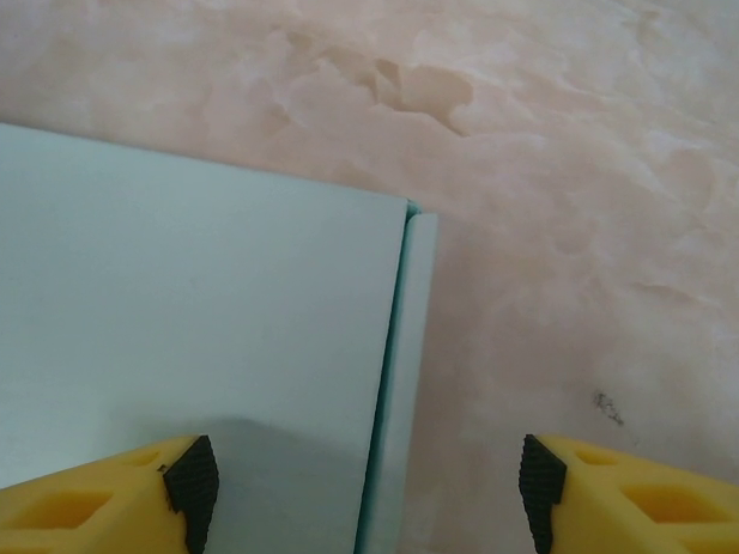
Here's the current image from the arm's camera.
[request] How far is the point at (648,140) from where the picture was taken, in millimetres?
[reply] 183
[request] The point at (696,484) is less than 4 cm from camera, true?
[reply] No
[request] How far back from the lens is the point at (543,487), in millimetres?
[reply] 83
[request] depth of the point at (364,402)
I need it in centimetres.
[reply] 10
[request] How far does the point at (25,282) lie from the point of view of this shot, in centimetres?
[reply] 10
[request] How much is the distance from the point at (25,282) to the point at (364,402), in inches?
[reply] 3
